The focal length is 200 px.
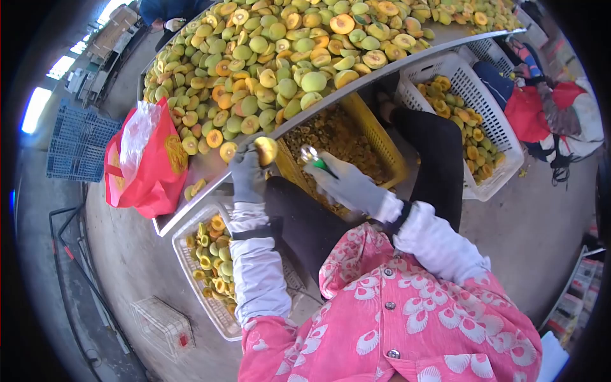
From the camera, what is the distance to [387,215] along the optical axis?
29.6cm

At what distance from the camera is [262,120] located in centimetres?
46.0

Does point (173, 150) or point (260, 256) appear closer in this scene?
point (260, 256)

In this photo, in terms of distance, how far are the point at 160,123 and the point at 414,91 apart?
775 millimetres

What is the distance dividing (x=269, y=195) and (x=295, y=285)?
19.79 inches

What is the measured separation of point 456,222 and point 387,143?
1.042 feet

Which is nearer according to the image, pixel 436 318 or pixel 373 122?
pixel 436 318

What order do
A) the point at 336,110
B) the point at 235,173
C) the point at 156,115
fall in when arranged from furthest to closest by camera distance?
the point at 336,110 → the point at 156,115 → the point at 235,173

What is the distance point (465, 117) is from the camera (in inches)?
21.39

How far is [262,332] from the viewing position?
0.242m

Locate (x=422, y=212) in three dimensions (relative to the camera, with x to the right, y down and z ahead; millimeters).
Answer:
(176, 20, 280)

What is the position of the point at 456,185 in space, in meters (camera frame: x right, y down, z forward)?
(0.374, -0.036, 0.414)

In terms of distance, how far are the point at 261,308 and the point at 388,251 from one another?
281mm

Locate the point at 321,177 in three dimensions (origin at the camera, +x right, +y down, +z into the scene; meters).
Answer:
(0.013, -0.038, 0.340)

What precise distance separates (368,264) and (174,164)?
567 mm

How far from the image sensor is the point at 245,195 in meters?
0.350

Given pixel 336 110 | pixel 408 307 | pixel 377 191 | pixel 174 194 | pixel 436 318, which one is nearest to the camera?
pixel 436 318

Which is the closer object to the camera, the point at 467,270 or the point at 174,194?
the point at 467,270

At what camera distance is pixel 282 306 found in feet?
1.055

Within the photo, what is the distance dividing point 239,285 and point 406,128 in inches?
28.75

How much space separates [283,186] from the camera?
0.516 meters

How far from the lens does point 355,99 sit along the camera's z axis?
57.7 cm

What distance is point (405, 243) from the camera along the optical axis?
298mm
